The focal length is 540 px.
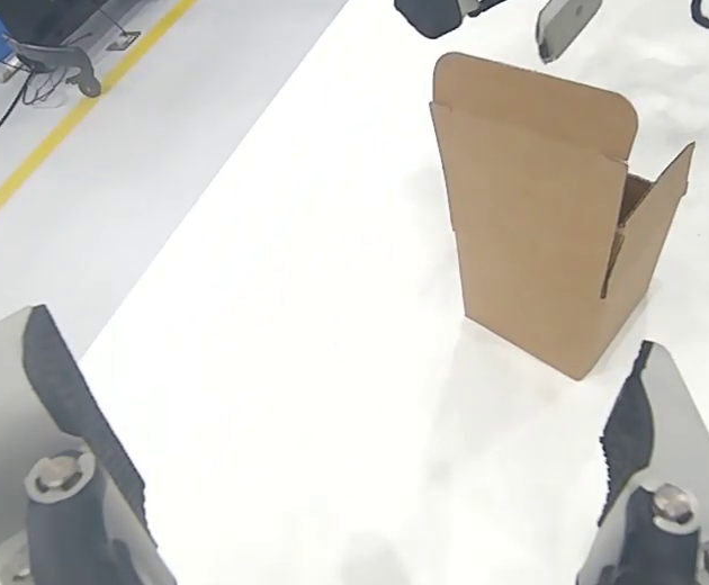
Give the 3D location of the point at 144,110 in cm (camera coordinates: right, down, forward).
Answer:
(-70.2, -60.7, 183.9)

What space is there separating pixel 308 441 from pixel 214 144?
1.452 m

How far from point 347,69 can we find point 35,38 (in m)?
2.073

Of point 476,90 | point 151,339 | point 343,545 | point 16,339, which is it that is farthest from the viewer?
point 151,339

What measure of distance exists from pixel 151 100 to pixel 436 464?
6.232 feet

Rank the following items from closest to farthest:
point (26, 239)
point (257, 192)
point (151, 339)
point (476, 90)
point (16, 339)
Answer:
point (16, 339) → point (476, 90) → point (151, 339) → point (257, 192) → point (26, 239)

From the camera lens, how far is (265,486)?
0.300 metres

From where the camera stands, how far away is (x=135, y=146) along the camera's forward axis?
1.721 m

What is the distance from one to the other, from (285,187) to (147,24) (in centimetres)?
222.0

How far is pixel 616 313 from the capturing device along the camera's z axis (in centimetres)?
27.0

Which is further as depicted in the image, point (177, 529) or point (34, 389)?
point (177, 529)

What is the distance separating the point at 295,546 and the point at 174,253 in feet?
0.823

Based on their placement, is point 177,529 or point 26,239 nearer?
point 177,529

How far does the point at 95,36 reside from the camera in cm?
232.8

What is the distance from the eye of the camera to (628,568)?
2.78 inches

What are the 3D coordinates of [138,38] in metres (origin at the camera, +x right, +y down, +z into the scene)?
(-0.859, -1.012, 2.195)

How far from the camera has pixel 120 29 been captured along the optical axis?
230.6 centimetres

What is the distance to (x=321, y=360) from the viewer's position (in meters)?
0.343

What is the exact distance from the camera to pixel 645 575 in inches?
2.72

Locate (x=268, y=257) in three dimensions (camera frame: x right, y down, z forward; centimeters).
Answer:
(-6.4, -2.6, 40.7)

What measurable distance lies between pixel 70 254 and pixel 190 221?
4.027 ft

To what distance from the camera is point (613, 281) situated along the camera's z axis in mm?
235

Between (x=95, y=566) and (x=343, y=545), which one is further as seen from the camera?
(x=343, y=545)
